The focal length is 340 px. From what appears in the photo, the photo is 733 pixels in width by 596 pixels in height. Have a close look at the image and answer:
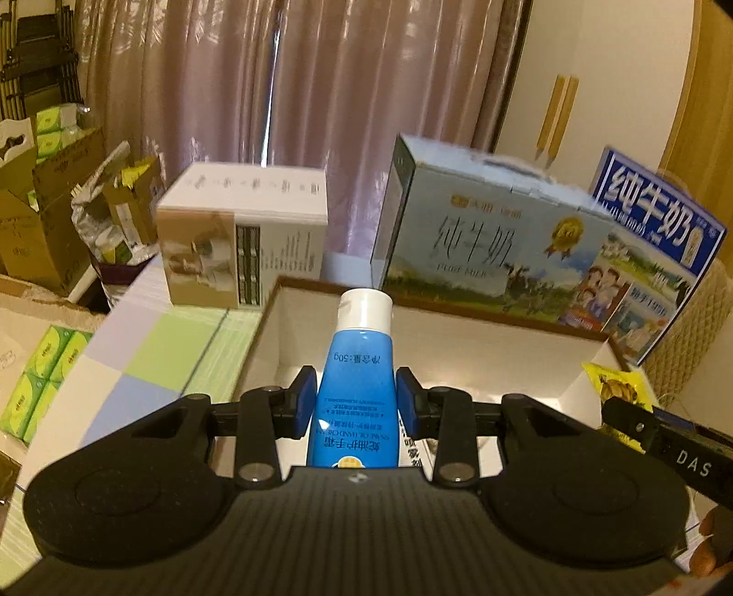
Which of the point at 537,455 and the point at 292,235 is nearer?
the point at 537,455

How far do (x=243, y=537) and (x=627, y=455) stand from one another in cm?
8.0

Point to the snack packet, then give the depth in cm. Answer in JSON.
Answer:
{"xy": [615, 389], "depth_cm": 18.6}

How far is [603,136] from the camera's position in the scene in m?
0.528

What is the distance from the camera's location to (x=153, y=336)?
1.098 ft

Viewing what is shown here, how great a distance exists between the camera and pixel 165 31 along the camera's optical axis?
2.799 feet

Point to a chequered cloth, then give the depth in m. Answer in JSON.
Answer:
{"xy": [175, 353], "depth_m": 0.325}

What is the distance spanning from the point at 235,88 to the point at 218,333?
1102 mm

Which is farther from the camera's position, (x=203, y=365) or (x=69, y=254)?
(x=69, y=254)

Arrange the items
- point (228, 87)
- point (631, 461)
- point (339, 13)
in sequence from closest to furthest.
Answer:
point (631, 461)
point (339, 13)
point (228, 87)

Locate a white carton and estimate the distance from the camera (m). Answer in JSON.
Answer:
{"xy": [242, 239], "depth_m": 0.329}

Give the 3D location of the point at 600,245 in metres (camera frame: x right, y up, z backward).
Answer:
(0.309, 0.061, -0.358)

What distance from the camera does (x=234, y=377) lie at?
1.062ft

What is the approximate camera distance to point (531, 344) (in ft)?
0.996

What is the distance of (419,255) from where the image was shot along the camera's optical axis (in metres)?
0.362

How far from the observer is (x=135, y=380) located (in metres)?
0.288

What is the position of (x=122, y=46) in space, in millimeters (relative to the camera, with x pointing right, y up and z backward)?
(-969, 1006, -853)

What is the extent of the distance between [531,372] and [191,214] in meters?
0.389

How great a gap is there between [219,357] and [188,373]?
38 millimetres

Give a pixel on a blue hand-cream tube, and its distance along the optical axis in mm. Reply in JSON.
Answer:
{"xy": [360, 380], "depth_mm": 136}

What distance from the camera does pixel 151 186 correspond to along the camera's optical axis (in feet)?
2.479
